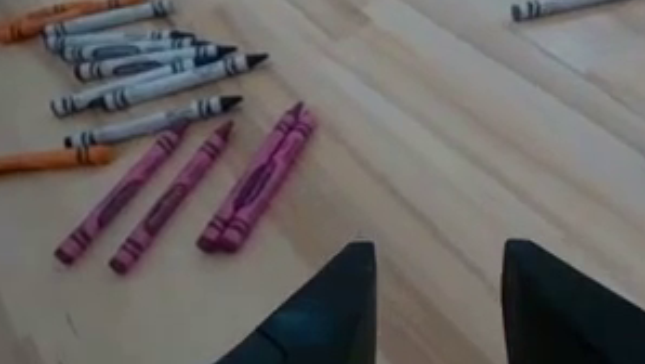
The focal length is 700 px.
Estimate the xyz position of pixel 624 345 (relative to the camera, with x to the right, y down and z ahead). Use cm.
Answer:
(3.0, 1.6, 6.9)

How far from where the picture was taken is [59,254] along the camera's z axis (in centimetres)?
31.9

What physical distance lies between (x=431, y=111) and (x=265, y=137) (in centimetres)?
8.3

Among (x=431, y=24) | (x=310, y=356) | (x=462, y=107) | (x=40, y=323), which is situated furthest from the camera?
(x=431, y=24)

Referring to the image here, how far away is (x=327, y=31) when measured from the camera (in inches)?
15.62

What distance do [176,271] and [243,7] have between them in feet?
0.610

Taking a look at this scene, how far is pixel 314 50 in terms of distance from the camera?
38.7 cm

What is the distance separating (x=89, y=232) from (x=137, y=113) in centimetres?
7.9

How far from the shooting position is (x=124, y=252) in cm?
31.3

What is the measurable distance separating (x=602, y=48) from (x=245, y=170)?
19.1 cm

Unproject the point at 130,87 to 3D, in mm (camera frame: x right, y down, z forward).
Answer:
(-102, -51, 381)

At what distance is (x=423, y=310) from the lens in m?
0.274

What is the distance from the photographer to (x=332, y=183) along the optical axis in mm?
324

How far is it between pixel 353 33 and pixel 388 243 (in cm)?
14.5

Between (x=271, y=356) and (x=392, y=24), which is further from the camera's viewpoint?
(x=392, y=24)

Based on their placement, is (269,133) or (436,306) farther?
(269,133)

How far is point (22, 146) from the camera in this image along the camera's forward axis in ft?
1.239

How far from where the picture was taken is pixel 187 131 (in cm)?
36.4

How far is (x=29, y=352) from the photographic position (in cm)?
29.6

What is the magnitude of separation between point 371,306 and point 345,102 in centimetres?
27.6

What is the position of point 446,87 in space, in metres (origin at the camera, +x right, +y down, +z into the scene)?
(0.063, -0.047, 0.350)

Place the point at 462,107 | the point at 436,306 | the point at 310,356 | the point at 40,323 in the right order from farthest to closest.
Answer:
the point at 462,107 → the point at 40,323 → the point at 436,306 → the point at 310,356

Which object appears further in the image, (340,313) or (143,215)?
(143,215)
